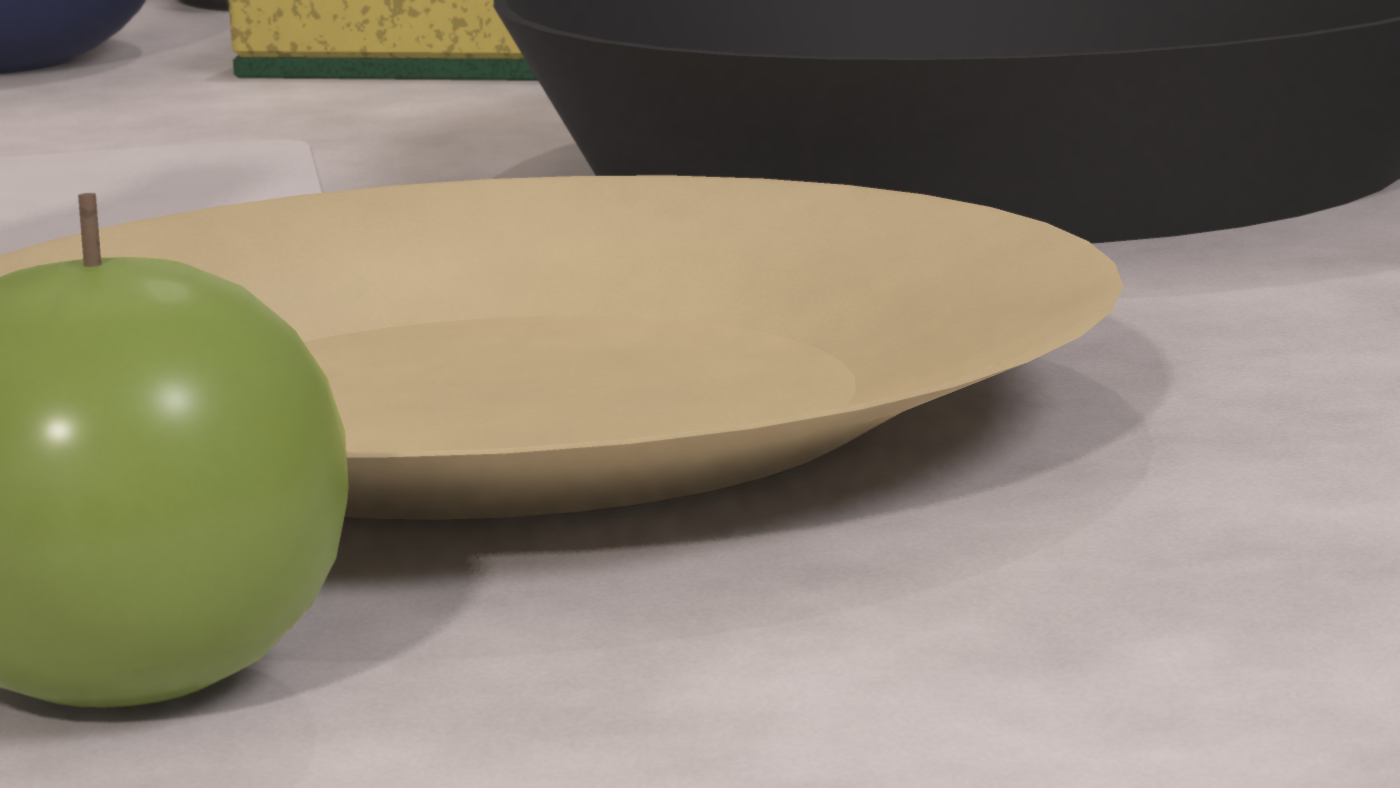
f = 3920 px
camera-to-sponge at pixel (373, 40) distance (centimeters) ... 109.3
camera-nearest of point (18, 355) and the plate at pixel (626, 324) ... point (18, 355)
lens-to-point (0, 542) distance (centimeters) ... 53.1
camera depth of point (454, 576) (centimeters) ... 61.9
